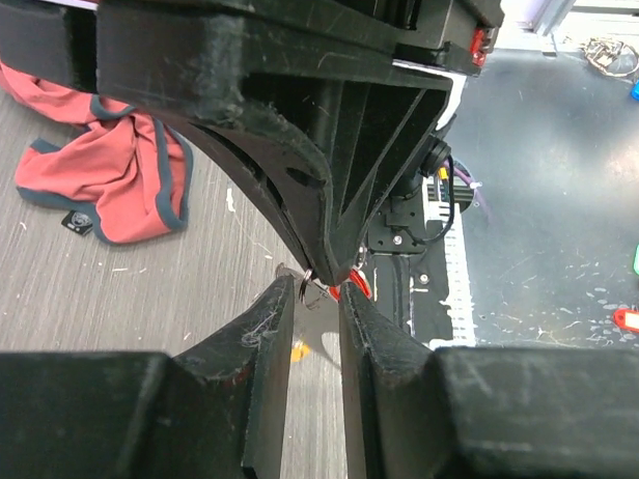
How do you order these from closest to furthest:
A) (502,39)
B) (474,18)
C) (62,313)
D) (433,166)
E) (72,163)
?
(474,18), (433,166), (62,313), (72,163), (502,39)

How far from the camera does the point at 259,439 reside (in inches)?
2.77

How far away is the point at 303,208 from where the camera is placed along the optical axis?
0.103 m

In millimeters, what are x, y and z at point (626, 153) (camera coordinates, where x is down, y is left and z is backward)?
(-117, -420, -549)

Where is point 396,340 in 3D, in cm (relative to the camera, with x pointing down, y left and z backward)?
(2.2, -1.7, -8.8)

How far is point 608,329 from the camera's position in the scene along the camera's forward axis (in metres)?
0.451

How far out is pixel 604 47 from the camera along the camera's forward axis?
623 millimetres

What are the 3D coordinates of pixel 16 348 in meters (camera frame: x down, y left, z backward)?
(0.116, 0.321, -0.425)

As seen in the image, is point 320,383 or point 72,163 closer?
point 320,383

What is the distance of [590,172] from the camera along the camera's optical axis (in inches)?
21.07

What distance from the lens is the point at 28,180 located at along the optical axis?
47.8 cm

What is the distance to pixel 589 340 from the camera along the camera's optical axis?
44.5 cm

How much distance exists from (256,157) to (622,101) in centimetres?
70.2

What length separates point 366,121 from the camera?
4.51 inches

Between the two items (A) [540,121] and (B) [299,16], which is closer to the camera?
(B) [299,16]

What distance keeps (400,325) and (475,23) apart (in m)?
0.385

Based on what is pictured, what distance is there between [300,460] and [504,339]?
0.251m

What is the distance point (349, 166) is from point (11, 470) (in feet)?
0.307

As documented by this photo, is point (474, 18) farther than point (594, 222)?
No

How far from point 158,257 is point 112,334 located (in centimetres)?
9.6

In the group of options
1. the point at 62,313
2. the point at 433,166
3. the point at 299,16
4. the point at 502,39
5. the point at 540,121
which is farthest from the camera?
the point at 502,39

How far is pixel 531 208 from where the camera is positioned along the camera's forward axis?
0.511 m

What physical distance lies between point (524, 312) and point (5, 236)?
60.9 centimetres
